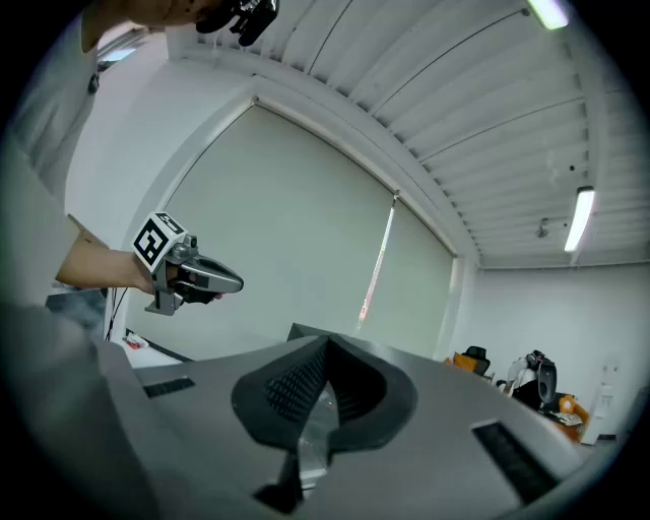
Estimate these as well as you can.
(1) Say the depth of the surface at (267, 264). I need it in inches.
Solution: About 40.4 in
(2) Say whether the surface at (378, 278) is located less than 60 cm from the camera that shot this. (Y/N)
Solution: N
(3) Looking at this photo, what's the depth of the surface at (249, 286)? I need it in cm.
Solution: About 96.5 cm
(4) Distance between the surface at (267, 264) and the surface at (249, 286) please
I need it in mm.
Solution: About 198 mm
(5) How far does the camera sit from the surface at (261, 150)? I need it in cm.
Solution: About 101.5 cm
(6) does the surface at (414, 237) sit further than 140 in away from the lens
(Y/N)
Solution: N
